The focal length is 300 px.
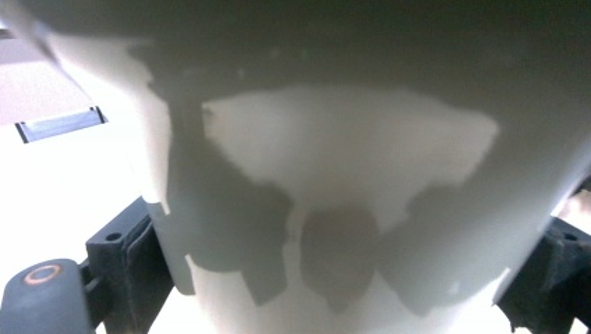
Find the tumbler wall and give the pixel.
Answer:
(349, 173)

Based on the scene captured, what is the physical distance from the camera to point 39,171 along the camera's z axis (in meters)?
0.335

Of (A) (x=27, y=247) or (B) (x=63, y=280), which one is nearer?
(B) (x=63, y=280)

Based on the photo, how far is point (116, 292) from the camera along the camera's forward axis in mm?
65

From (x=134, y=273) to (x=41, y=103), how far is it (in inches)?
67.94

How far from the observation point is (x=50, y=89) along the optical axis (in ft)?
4.438

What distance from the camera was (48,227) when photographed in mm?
257

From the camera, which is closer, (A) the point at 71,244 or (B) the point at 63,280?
(B) the point at 63,280

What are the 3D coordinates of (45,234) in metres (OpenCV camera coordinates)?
(-0.209, 0.056, 0.250)

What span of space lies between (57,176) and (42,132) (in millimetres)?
2168

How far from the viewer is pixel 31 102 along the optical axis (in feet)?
4.347

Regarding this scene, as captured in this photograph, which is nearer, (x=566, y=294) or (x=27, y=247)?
(x=566, y=294)

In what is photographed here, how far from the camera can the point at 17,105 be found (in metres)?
1.296

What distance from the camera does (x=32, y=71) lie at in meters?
1.281

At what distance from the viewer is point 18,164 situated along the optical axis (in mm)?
348

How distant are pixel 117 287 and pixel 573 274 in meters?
0.096

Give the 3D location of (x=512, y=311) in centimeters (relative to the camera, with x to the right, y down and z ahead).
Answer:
(5.2, 3.4, 7.2)

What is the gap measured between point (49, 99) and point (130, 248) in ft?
5.654
